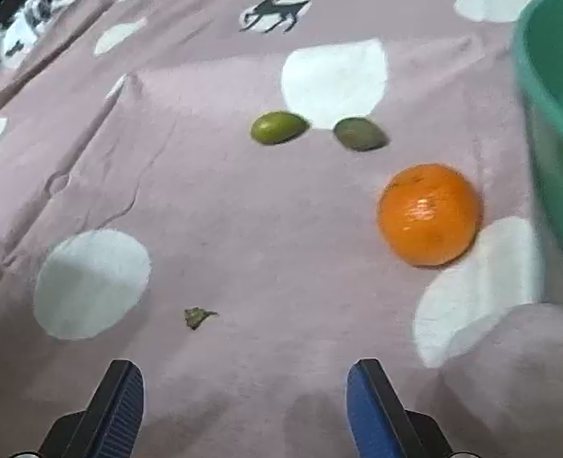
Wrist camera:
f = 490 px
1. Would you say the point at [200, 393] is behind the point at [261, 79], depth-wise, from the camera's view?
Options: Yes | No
No
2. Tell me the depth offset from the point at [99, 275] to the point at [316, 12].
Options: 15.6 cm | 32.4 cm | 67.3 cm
15.6 cm
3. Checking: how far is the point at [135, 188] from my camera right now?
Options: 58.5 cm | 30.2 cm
30.2 cm
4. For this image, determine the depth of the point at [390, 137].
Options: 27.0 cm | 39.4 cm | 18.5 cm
27.0 cm
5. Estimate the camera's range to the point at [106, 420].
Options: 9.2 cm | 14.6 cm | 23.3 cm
9.2 cm
